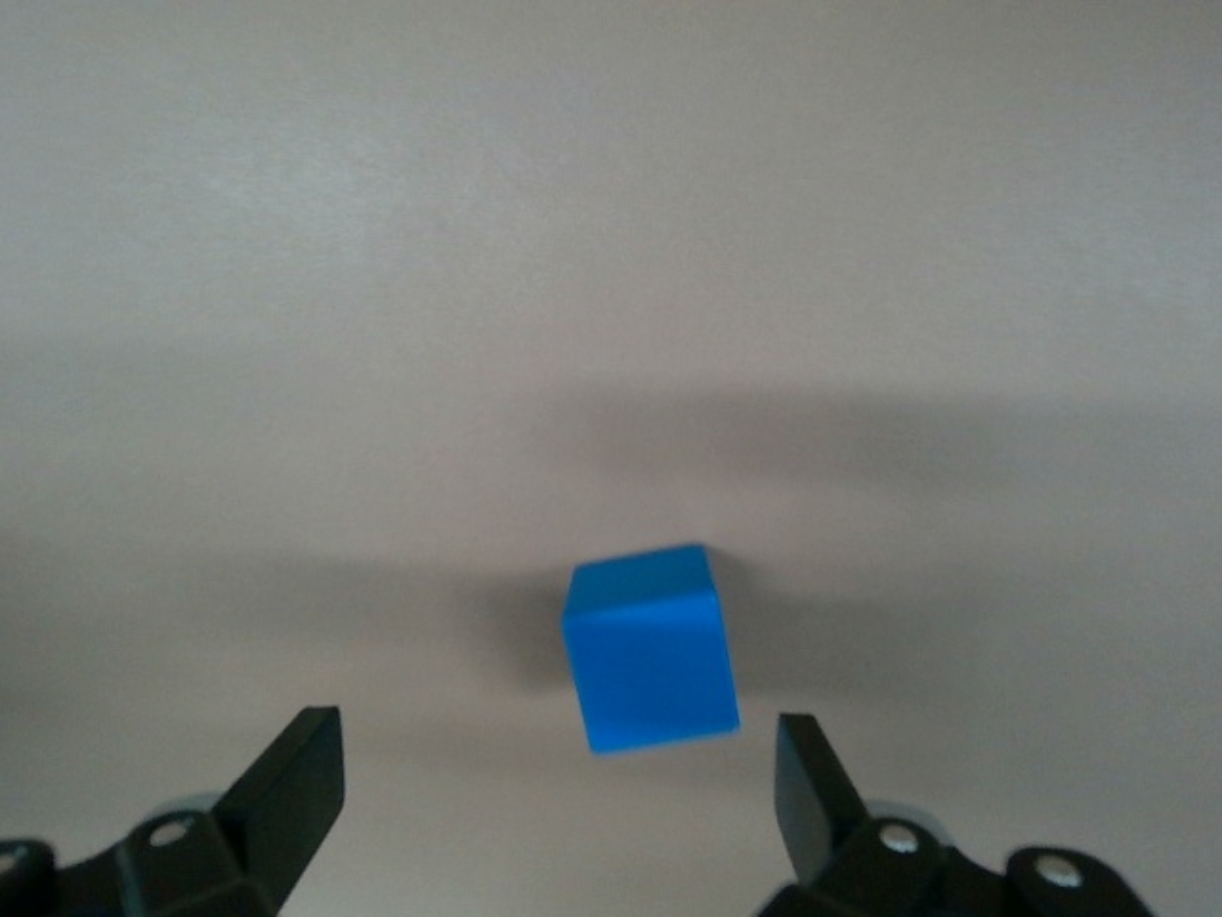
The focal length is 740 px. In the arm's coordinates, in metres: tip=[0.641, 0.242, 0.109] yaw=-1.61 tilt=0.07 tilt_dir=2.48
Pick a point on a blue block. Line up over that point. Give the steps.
Blue block: at (652, 646)
Where the gripper would land: (587, 615)
Error right in the picture ~ 0.019 m
Error up in the picture ~ -0.009 m
Picture right, in the arm's axes = (cos(yaw), sin(yaw)) = (cos(-1.61), sin(-1.61)) = (-0.039, -0.999)
Picture up, in the arm's axes = (-sin(yaw), cos(yaw)) = (0.999, -0.039)
Move = error right * picture right + error up * picture up = 0.019 * (-0.039, -0.999) + (-0.009) * (0.999, -0.039) = (-0.010, -0.019) m
Goal = tip + move = (0.641, 0.242) + (-0.010, -0.019) = (0.631, 0.223) m
Length of the move = sqrt((-0.010)**2 + (-0.019)**2) = 0.021 m
Already lined up (within 0.02 m)? 0.021 >= 0.02, so no
